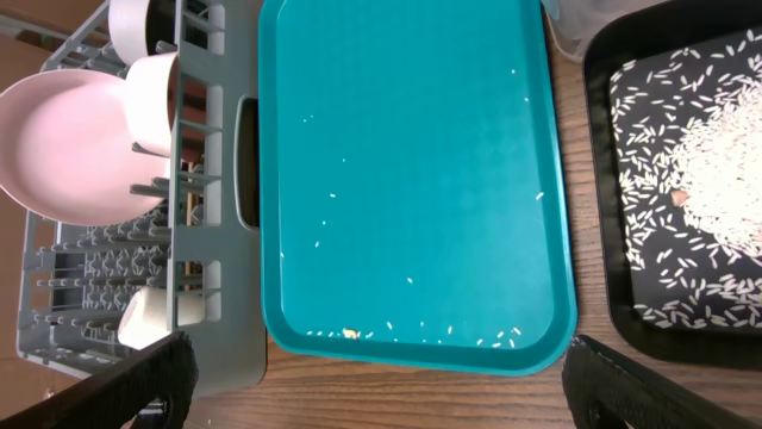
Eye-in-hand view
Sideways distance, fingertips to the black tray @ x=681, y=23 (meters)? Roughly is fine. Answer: right: 0.17
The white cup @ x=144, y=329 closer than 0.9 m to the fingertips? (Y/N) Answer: Y.
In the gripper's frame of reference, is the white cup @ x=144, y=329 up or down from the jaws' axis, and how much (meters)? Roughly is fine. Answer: down: 0.18
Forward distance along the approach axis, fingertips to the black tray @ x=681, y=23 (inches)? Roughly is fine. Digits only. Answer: 7
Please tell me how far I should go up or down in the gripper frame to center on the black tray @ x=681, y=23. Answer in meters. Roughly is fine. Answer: up: 0.08
